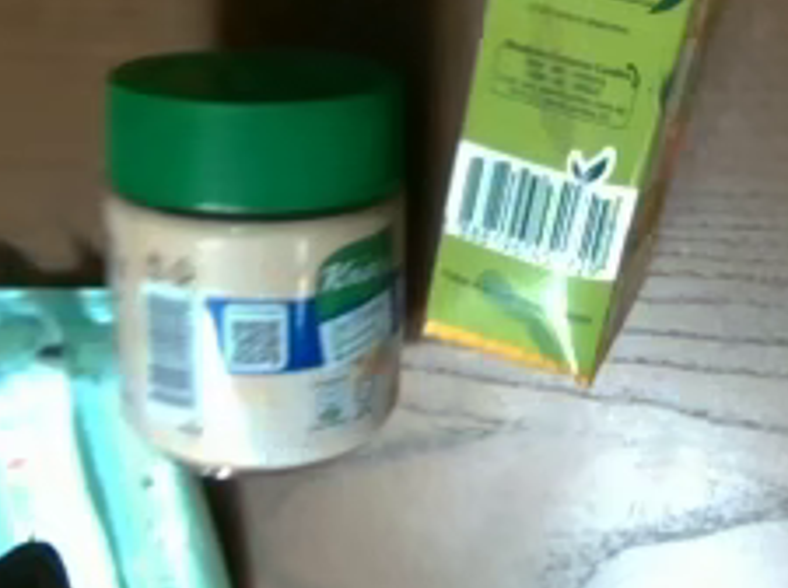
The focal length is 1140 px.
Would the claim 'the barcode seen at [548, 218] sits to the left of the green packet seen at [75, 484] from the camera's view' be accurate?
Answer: no
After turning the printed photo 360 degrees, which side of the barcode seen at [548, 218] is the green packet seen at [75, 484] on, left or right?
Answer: left
